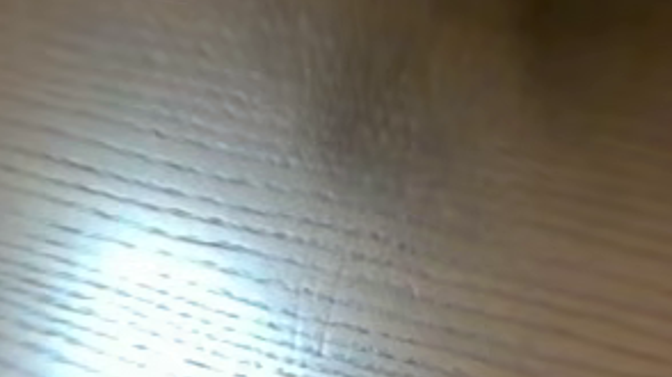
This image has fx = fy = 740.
| measured depth of the spot at pixel (659, 129) (centimeters) | 15 |
| the spot at pixel (174, 35) → the spot at pixel (666, 115) length (centimeters) | 10 |
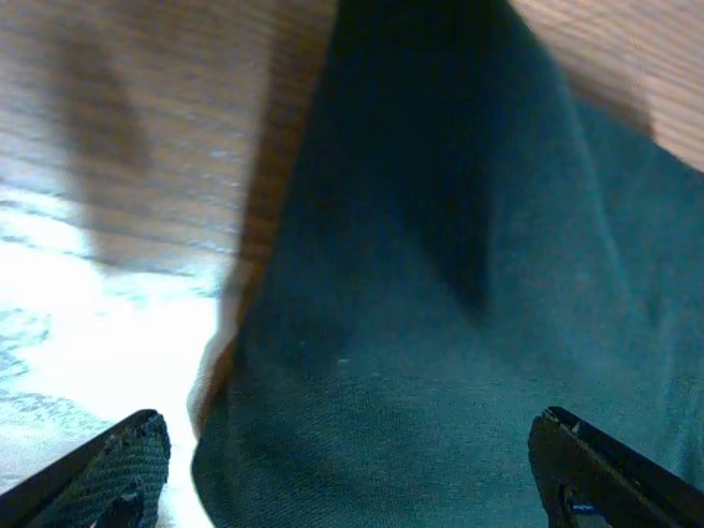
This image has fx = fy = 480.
| measured depth of the spot at pixel (116, 223) (centimeters) | 14 |
| the spot at pixel (116, 223) → the spot at pixel (399, 210) length (centimeters) | 9 |
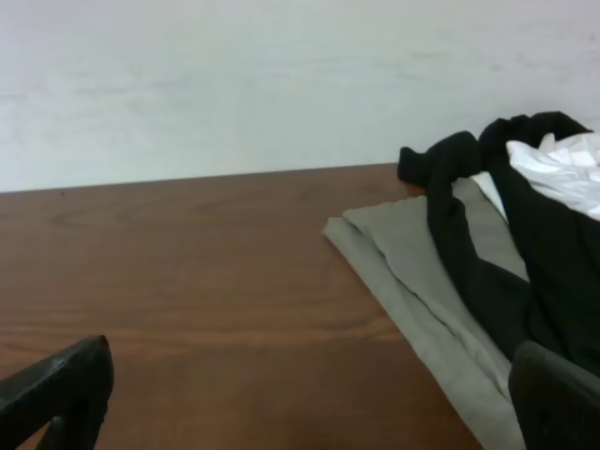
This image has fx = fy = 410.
| measured depth of the pale wall @ (166, 88) (centimeters) | 56 |
| the pale wall @ (166, 88) → the beige garment @ (415, 275) length (centimeters) | 42 |
